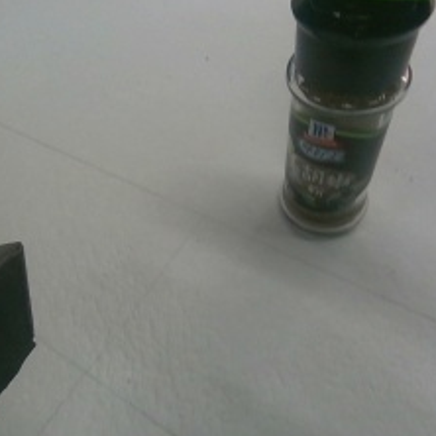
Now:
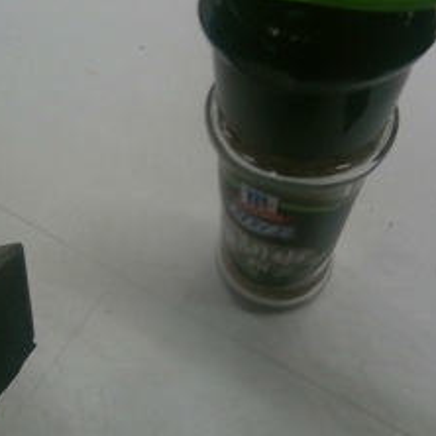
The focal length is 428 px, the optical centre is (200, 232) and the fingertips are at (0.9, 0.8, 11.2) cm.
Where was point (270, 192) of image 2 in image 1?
[330, 122]
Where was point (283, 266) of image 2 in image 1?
[334, 189]
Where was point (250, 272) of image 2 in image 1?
[308, 199]
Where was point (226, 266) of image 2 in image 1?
[288, 202]
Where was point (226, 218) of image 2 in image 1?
[293, 157]
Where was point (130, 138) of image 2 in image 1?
[204, 122]
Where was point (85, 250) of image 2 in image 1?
[176, 200]
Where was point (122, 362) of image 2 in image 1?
[211, 273]
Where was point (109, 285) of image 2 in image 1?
[197, 223]
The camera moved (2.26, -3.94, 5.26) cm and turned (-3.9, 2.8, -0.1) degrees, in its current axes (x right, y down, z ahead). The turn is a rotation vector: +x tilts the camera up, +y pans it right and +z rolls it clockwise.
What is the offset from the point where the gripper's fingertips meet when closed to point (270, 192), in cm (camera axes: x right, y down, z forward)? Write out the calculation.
Same point in image 1: (330, 122)
Lens distortion: small
Corrected for the turn = (330, 122) rotated by (3.9, -2.8, 0.1) degrees = (310, 92)
Shift in y = 92 - 192 = -100 px
Pixels from centre = 92 - 232 = -140 px
Depth = (focal length * move down - pixels from centre * move ahead) / shift = (428 * (-3.94) - (-140) * 5.26) / (-100) = (-1686.32 - (-736.4)) / (-100) = -949.92 / (-100) = 9.5 cm
Right of the camera = (x - centre x) * depth / focal length = (270 - 200) * 9.5 / 428 = 1.6 cm
Down from the camera = (y - centre y) * depth / focal length = (192 - 232) * 9.5 / 428 = -0.9 cm
Offset = (right, down, depth) - fingertips = (1.6, -0.9, 9.5) - (0.9, 0.8, 11.2) = (0.7, -1.7, -1.7) cm
Between the fingers? no
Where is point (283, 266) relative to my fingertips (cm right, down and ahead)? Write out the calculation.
Same point in image 1: (334, 189)
Lens distortion: small
Corrected for the turn = (334, 189) rotated by (3.9, -2.8, 0.1) degrees = (313, 160)
Shift in y = 160 - 266 = -106 px
Pixels from centre = 160 - 232 = -72 px
Depth = (focal length * move down - pixels from centre * move ahead) / shift = (428 * (-3.94) - (-72) * 5.26) / (-106) = (-1686.32 - (-378.72)) / (-106) = -1307.6 / (-106) = 12.3 cm
Right of the camera = (x - centre x) * depth / focal length = (283 - 200) * 12.3 / 428 = 2.4 cm
Down from the camera = (y - centre y) * depth / focal length = (266 - 232) * 12.3 / 428 = 1.0 cm
Offset = (right, down, depth) - fingertips = (2.4, 1.0, 12.3) - (0.9, 0.8, 11.2) = (1.5, 0.2, 1.1) cm
Between the fingers? maybe
